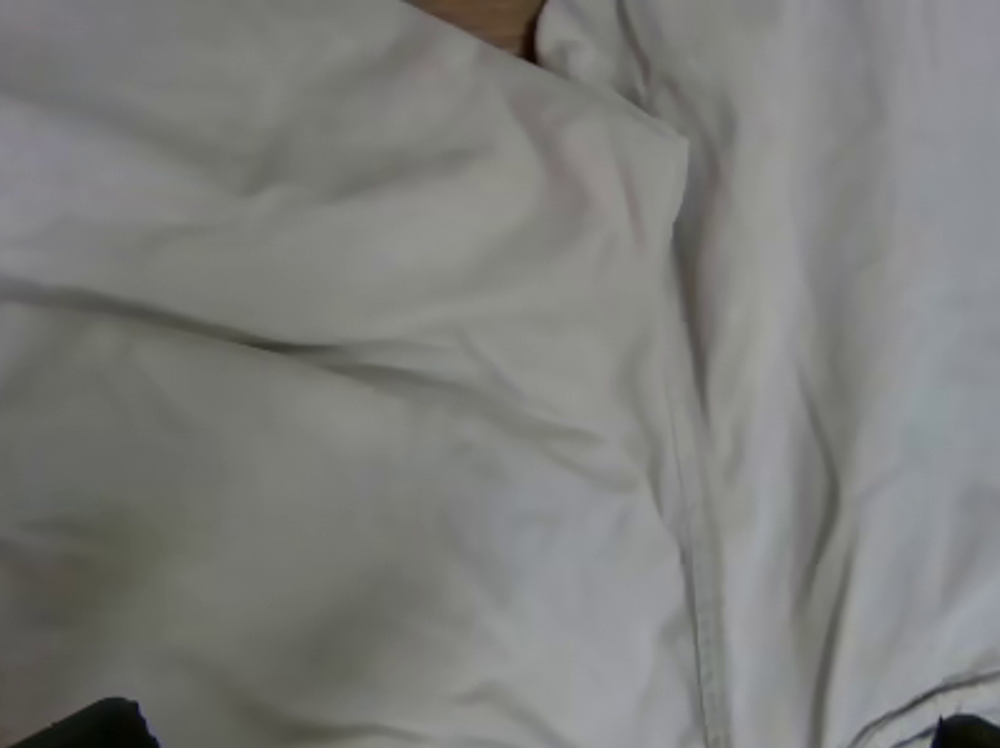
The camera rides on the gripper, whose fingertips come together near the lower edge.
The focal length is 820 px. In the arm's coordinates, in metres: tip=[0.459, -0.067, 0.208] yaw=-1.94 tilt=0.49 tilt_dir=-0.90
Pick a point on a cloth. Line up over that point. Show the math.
Cloth: pixel (240, 431)
Spot straight below the gripper: (384, 524)
Gap right in the image: about -0.049 m
Gap up in the image: about 0.033 m
Image right, in the arm's axes = (cos(yaw), sin(yaw)) = (cos(-1.94), sin(-1.94)) = (-0.361, -0.933)
Image up, in the arm's axes = (-sin(yaw), cos(yaw)) = (0.933, -0.361)
Move = gap right * image right + gap up * image up = -0.049 * (-0.361, -0.933) + 0.033 * (0.933, -0.361) = (0.048, 0.034) m
New position = tip + move = (0.459, -0.067) + (0.048, 0.034) = (0.507, -0.033) m
Length of the move = sqrt(0.048^2 + 0.034^2) = 0.059 m
Lined up before the move (within 0.02 m)? 0.059 >= 0.02, so no
